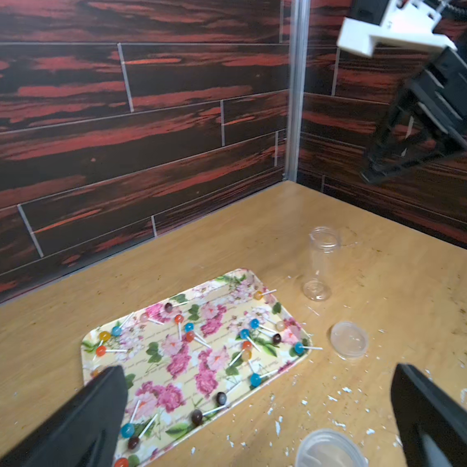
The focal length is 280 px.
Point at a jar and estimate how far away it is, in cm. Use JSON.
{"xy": [324, 238], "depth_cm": 46.2}
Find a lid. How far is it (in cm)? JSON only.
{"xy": [349, 337], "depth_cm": 43.2}
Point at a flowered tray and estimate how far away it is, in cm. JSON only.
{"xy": [179, 373], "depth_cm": 38.1}
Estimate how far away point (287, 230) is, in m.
0.69
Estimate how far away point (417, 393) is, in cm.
7.2
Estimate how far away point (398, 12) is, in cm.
22.4
